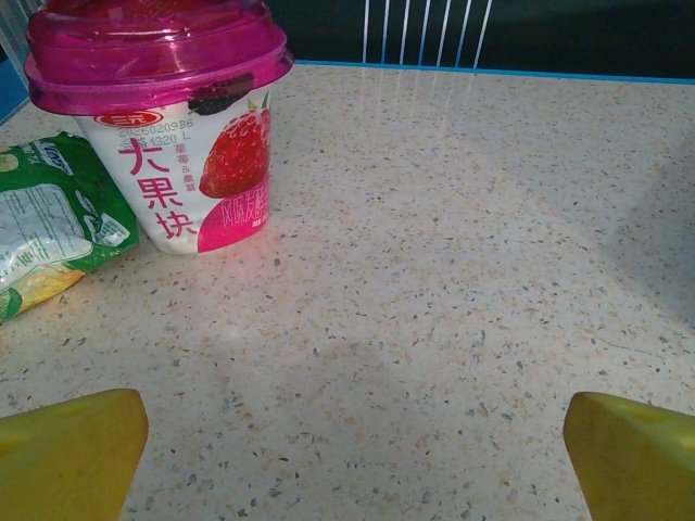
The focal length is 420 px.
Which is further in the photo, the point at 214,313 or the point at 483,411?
the point at 214,313

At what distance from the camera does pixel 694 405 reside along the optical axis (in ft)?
0.573

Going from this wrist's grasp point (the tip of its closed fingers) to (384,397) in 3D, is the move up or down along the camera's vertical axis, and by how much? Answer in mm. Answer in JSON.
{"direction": "down", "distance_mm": 22}

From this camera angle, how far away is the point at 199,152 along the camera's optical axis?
174mm

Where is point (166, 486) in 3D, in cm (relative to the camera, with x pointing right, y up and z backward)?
(-6.5, -8.1, -15.0)

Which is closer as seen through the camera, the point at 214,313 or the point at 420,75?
the point at 214,313

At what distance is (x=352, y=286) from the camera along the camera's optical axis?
0.214 m

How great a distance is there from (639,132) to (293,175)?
26.8cm

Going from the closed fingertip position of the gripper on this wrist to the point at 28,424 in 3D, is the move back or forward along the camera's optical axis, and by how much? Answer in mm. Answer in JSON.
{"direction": "back", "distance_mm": 20}

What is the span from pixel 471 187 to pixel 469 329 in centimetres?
11.0

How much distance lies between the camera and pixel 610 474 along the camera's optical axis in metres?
0.078

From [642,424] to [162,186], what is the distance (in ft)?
0.595

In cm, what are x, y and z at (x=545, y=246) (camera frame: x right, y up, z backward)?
(11.1, 0.7, -23.6)

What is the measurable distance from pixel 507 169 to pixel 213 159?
197 millimetres

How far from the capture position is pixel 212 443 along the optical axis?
160mm

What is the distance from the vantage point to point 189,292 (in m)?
0.208

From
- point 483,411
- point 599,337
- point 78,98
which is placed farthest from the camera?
point 599,337

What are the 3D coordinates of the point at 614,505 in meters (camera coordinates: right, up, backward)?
(0.049, -0.045, -0.077)

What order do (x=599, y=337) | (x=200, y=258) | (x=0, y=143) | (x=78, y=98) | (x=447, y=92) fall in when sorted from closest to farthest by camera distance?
(x=78, y=98) → (x=599, y=337) → (x=200, y=258) → (x=0, y=143) → (x=447, y=92)

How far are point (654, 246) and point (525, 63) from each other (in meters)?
0.265

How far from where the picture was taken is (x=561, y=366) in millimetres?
185

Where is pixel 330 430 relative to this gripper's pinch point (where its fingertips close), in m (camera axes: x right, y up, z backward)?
(-0.008, -0.032, -0.071)

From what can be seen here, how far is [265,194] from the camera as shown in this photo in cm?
22.1

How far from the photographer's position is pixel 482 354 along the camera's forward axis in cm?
18.9

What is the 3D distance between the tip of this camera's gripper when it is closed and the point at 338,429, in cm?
7.9

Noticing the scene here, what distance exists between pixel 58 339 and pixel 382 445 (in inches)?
5.94

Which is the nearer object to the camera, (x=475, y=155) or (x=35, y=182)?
(x=35, y=182)
